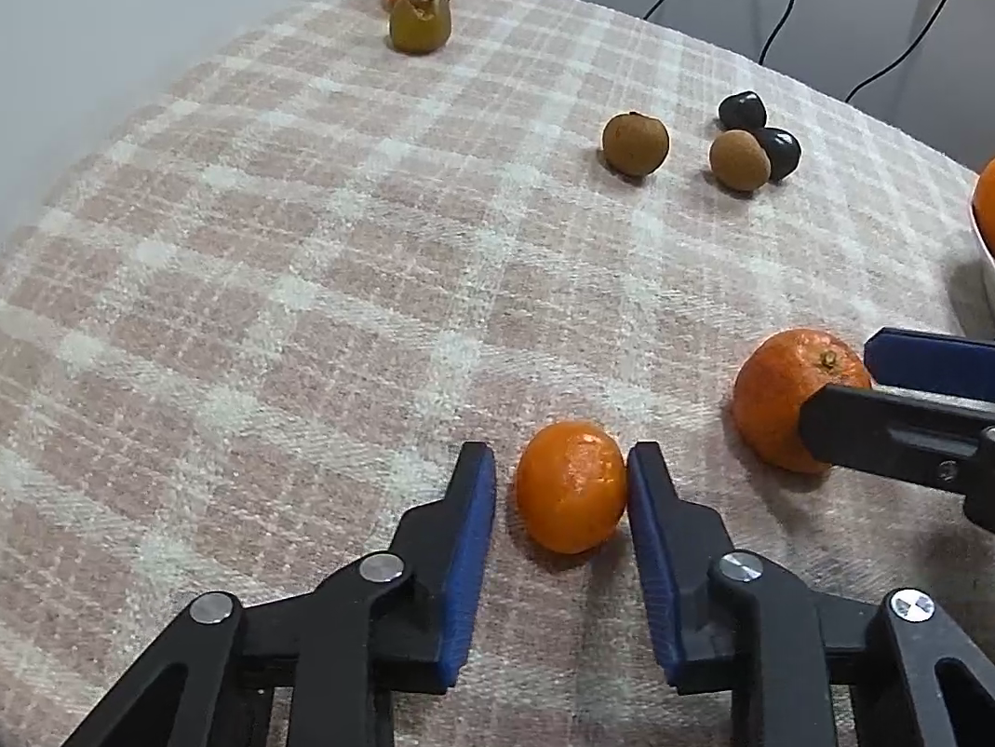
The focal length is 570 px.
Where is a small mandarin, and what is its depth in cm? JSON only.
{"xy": [570, 486], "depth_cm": 11.1}
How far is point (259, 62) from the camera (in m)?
0.22
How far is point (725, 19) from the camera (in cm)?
51.3
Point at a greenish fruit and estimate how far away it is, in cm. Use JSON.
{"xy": [418, 22], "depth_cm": 24.7}
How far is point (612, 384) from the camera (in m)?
0.15
